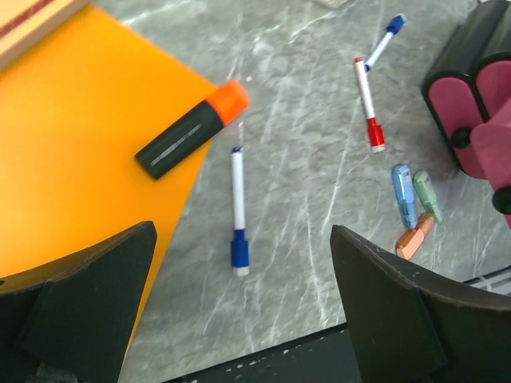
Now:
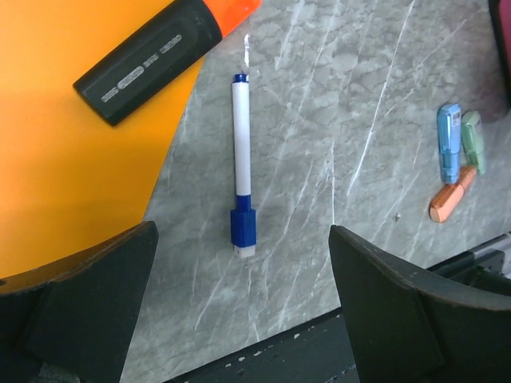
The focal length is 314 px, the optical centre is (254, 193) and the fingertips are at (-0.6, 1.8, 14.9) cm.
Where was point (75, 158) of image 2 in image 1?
[130, 201]
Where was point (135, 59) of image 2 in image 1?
[172, 139]
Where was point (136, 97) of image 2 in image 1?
[171, 162]
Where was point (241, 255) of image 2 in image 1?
[238, 274]
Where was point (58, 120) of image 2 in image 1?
[123, 177]
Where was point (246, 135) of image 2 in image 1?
[241, 186]
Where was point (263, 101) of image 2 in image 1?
[252, 165]
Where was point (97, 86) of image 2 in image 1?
[148, 156]
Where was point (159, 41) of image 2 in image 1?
[186, 129]
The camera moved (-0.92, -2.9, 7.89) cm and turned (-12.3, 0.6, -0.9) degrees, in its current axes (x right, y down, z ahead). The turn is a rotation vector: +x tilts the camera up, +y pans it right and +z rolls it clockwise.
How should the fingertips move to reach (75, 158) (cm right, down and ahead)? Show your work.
Same point in image 1: (130, 201)
Lens distortion: small
With the camera's turn undone = (130, 201) rotated by (12.3, -0.6, 0.9) degrees = (124, 131)
Disparity in x = 124 - 75 = 49 px
Pixels from centre = 124 - 254 = -130 px
Depth = (focal length · move right - pixels from centre · move ahead) / disparity = (314 · (-0.92) - (-130) · 7.89) / 49 = (-288.88 - (-1025.7)) / 49 = 736.82 / 49 = 15.0 cm
Right of the camera = (x - centre x) · depth / focal length = (75 - 254) · 15.0 / 314 = -8.6 cm
Down from the camera = (y - centre y) · depth / focal length = (158 - 193) · 15.0 / 314 = -1.7 cm
Offset = (right, down, depth) - fingertips = (-8.6, -1.7, 15.0) - (-0.6, 1.8, 14.9) = (-8.0, -3.5, 0.1) cm
Between the fingers? no
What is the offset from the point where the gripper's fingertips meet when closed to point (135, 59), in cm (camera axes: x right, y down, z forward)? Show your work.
Same point in image 1: (172, 139)
Lens distortion: small
With the camera's turn undone = (172, 139) rotated by (12.3, -0.6, 0.9) degrees = (165, 64)
Disparity in x = 165 - 135 = 30 px
Pixels from centre = 165 - 254 = -89 px
Depth = (focal length · move right - pixels from centre · move ahead) / disparity = (314 · (-0.92) - (-89) · 7.89) / 30 = (-288.88 - (-702.21)) / 30 = 413.33 / 30 = 13.8 cm
Right of the camera = (x - centre x) · depth / focal length = (135 - 254) · 13.8 / 314 = -5.2 cm
Down from the camera = (y - centre y) · depth / focal length = (59 - 193) · 13.8 / 314 = -5.9 cm
Offset = (right, down, depth) - fingertips = (-5.2, -5.9, 13.8) - (-0.6, 1.8, 14.9) = (-4.6, -7.7, -1.1) cm
Between the fingers? no
